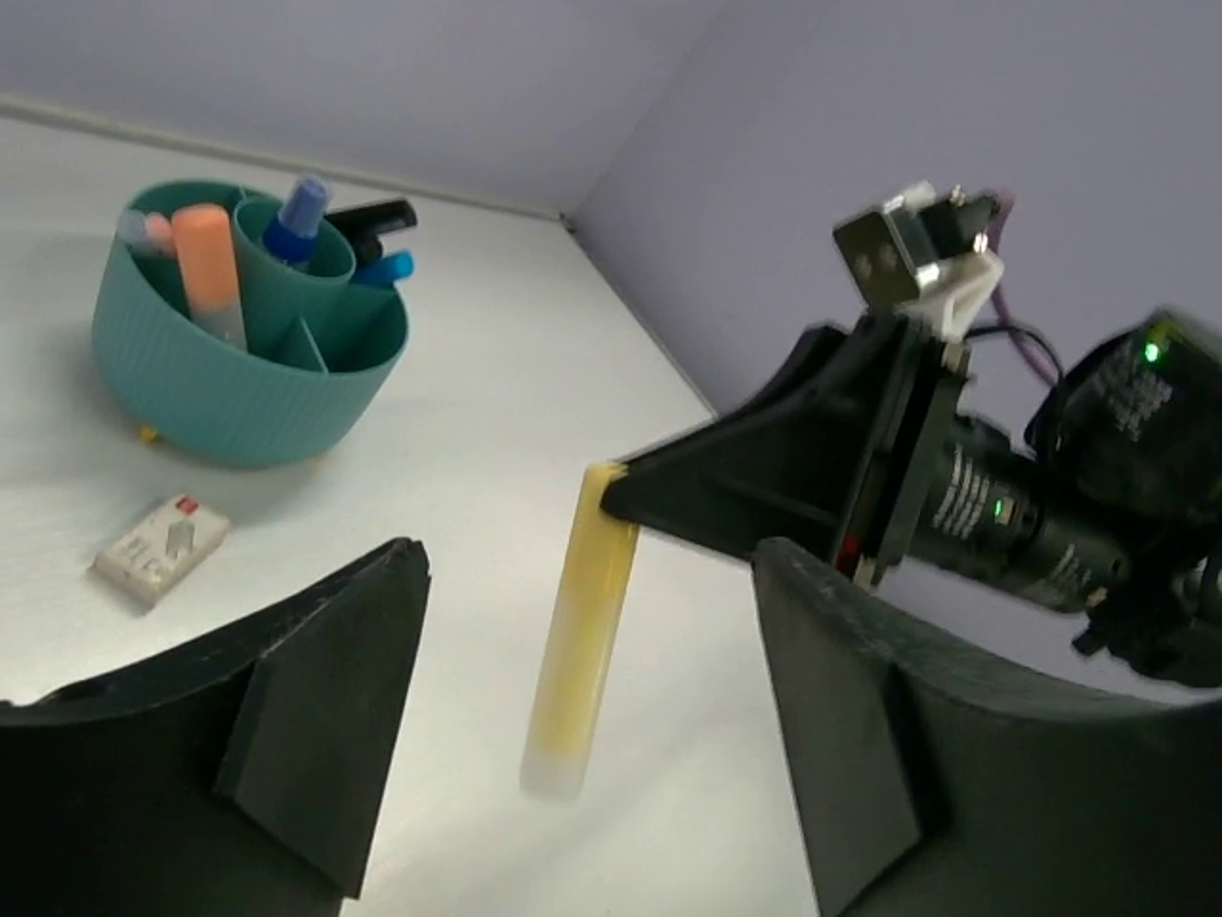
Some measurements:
[request] Which has more distance from the camera: the yellow highlighter or the marker located at (201, 228)?
[reply] The marker.
[request] Check the length of the marker located at (201, 228).
[reply] 61 mm.
[request] Give an estimate of the distance between the yellow highlighter located at (592, 591) and the marker located at (201, 228).
[reply] 232 mm.
